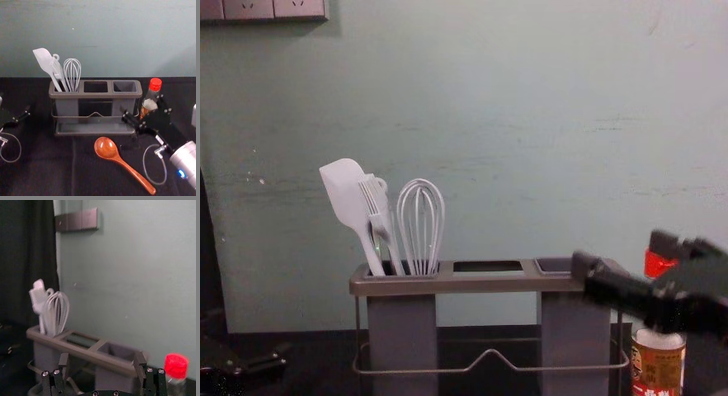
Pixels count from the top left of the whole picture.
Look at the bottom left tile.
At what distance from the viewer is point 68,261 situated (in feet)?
3.03

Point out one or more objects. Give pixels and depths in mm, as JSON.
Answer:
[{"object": "holder", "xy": [117, 365], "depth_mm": 231}]

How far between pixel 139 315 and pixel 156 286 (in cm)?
16.2

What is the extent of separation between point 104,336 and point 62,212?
2.410 feet

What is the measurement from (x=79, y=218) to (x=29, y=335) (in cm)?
67.2

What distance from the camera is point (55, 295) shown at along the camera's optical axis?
0.31 meters

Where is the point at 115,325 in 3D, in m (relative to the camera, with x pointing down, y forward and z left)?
(0.145, 0.862, -0.094)

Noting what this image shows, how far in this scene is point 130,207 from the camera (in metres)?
0.72

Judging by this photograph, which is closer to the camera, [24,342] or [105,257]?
[24,342]

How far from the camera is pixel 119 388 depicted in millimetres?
246

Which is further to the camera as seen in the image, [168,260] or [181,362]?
[168,260]

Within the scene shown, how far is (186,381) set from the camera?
0.44m

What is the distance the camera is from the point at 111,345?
0.29 m

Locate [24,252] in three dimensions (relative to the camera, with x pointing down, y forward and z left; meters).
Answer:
(-0.233, 0.808, 0.380)

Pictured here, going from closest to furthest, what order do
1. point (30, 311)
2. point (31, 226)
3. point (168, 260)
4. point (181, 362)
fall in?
point (181, 362)
point (168, 260)
point (31, 226)
point (30, 311)

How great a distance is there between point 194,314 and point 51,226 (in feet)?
2.68

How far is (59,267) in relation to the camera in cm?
95.4

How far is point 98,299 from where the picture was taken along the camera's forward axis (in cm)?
88.2
